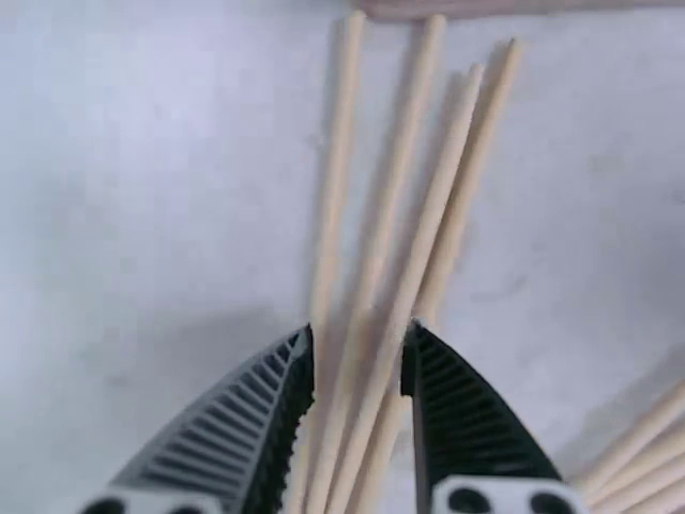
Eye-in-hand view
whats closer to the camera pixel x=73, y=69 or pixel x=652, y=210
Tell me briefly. Going with pixel x=652, y=210.
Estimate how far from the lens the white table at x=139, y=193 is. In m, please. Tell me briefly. Depth: 0.151 meters.
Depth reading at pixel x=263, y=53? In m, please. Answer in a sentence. The camera is 0.143 meters from pixel x=263, y=53.
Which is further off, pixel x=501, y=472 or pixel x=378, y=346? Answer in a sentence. My answer is pixel x=378, y=346.
